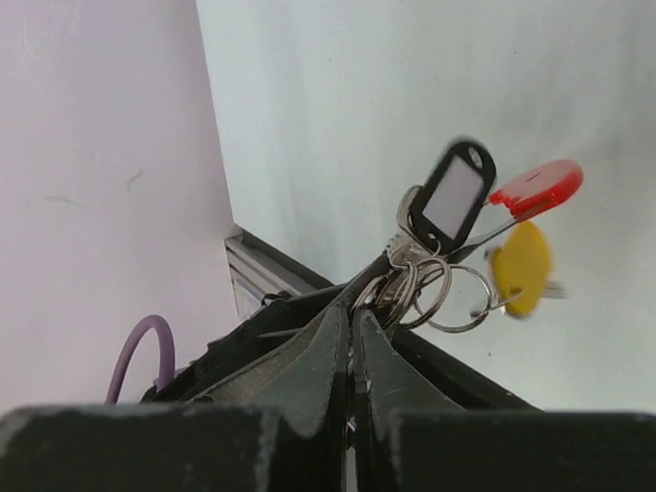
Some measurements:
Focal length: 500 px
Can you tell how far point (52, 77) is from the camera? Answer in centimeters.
Roughly 64.4 centimeters from the viewpoint.
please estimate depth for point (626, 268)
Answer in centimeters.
I'd say 23.3 centimeters.
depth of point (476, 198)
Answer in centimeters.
That's 16.4 centimeters.
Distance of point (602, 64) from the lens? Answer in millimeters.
Point (602, 64) sits about 221 millimeters away.
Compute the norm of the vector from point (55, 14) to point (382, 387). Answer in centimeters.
About 71.2 centimeters.
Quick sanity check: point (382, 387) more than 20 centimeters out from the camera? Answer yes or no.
No.
